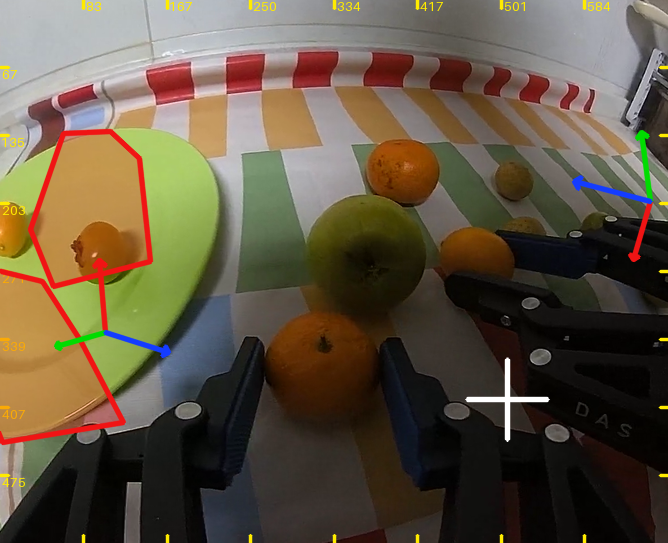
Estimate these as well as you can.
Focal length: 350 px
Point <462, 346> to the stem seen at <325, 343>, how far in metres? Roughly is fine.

0.07

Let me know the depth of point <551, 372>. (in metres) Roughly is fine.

0.08

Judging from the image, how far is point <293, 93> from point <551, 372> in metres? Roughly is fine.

0.30

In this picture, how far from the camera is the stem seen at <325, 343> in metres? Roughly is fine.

0.11

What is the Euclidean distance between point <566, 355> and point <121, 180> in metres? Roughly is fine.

0.24

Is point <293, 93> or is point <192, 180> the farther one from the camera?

point <293, 93>

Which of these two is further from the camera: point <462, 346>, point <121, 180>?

point <121, 180>

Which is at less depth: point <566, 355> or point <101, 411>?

point <566, 355>

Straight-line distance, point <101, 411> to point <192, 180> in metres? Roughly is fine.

0.13

